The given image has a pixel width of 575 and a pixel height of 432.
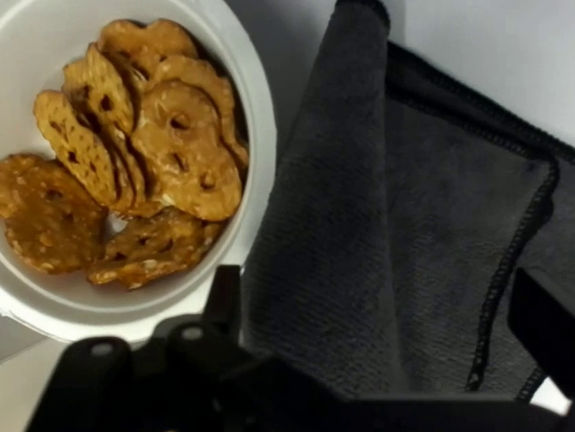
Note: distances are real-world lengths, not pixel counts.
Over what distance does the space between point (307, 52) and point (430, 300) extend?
0.12 m

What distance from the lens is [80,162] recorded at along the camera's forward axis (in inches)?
9.19

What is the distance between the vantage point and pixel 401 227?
22.5 cm

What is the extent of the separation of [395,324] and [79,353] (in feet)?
0.39

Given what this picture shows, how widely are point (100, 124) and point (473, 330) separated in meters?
0.19

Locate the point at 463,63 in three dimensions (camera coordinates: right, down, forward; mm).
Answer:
(75, -65, 219)

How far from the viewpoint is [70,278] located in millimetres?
223

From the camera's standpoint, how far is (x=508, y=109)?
217 millimetres

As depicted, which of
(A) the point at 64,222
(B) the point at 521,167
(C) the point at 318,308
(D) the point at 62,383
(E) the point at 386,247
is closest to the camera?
(D) the point at 62,383

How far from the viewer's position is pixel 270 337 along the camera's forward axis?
0.17 metres

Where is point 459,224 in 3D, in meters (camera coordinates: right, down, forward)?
(0.075, 0.004, 0.222)

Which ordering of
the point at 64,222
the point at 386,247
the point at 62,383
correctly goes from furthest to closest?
the point at 64,222 > the point at 386,247 > the point at 62,383

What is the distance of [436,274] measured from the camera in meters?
0.22

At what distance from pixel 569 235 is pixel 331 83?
11.8 centimetres

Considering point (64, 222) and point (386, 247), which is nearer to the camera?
point (386, 247)

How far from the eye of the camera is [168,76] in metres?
0.21

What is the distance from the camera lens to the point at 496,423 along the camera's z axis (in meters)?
0.09

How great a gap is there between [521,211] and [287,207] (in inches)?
4.14

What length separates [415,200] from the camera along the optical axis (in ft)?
0.74

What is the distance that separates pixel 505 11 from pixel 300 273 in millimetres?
142

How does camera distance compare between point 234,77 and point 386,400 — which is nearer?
point 386,400

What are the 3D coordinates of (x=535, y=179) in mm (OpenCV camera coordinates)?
(104, -15, 214)

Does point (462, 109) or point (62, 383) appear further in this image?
point (462, 109)
